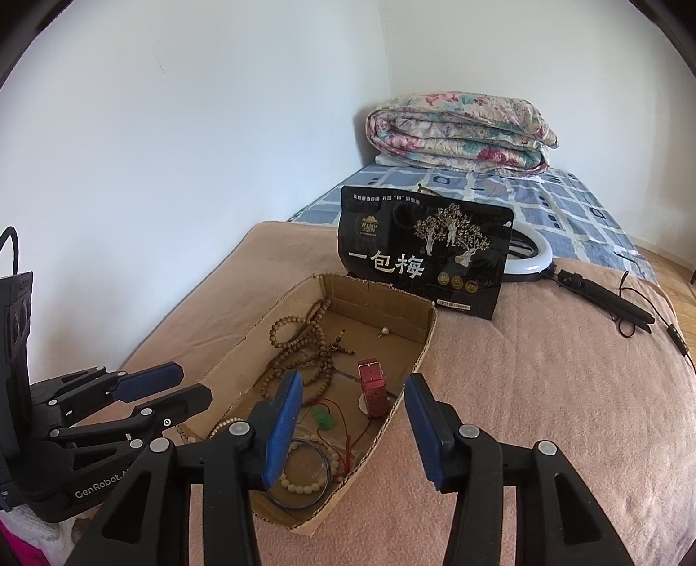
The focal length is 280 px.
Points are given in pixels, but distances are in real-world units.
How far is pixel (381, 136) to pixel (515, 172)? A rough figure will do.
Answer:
0.54 m
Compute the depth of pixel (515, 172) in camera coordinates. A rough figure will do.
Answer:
0.87 m
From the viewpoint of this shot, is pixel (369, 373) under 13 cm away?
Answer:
No
